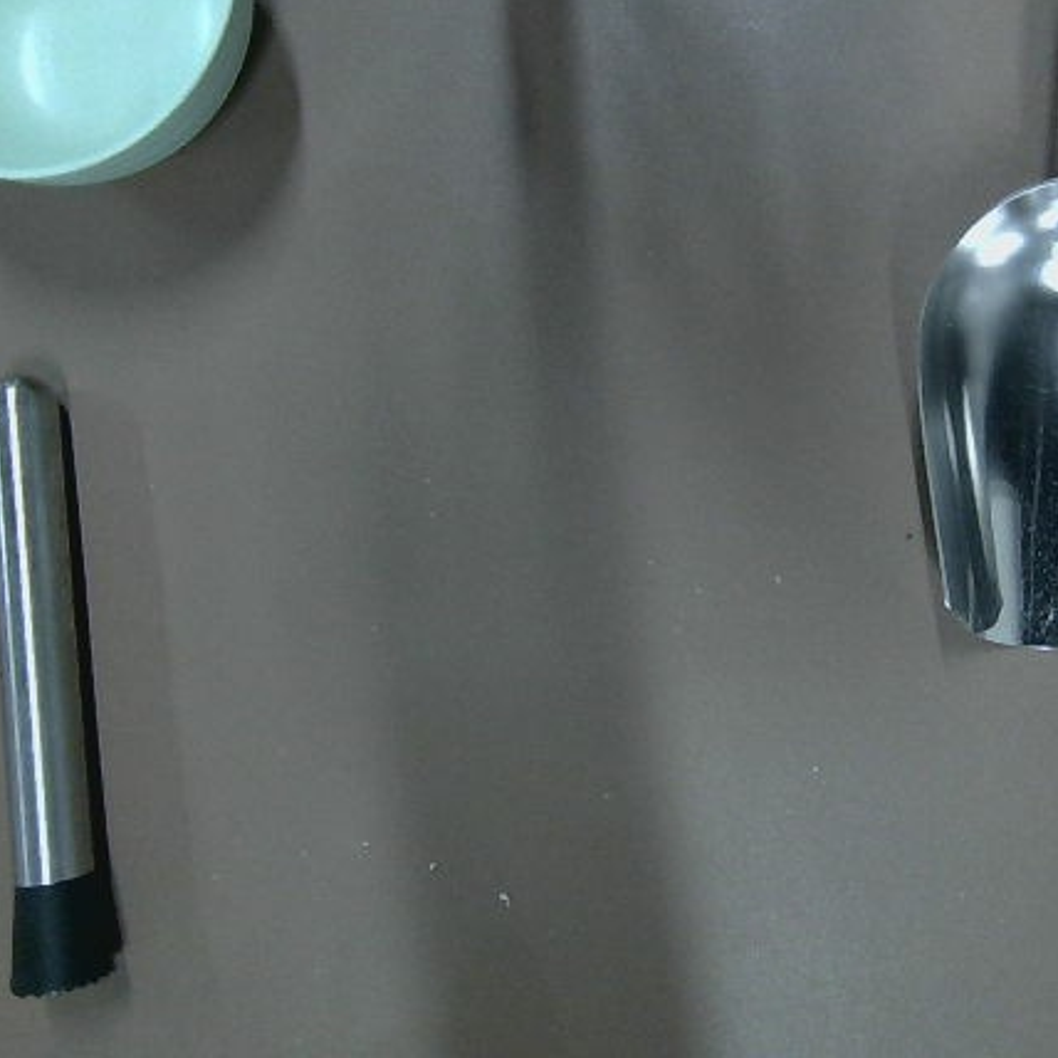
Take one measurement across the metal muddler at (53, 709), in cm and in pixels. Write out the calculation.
Physical size: about 20.2 cm
Edge pixels: (38, 385), (66, 987)
Apparent size = sqrt((66 - 38)^2 + (987 - 385)^2) = 603 px
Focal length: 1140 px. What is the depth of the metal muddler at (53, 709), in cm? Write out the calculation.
Depth = focal length * physical size / apparent size = 1140 * 20.2 / 603 = 38.2 cm
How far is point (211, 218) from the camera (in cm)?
40.9
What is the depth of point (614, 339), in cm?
39.2
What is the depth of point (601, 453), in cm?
39.0
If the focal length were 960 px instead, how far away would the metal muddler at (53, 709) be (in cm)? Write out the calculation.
Depth = focal length * physical size / apparent size = 960 * 20.2 / 603 = 32.2 cm
